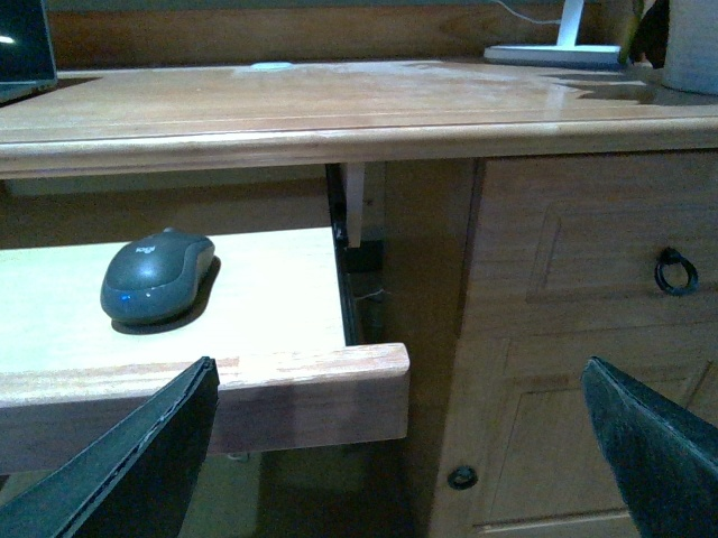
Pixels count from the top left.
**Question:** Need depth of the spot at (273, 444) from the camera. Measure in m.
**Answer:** 0.211 m.

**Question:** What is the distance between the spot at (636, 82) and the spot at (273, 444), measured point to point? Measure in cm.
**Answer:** 59.1 cm.

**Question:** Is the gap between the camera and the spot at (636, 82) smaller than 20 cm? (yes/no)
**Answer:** No.

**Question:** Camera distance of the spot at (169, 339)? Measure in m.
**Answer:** 0.251 m.

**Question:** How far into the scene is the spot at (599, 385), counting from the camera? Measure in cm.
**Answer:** 9.6 cm.

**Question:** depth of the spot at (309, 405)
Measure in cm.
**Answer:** 20.6 cm.

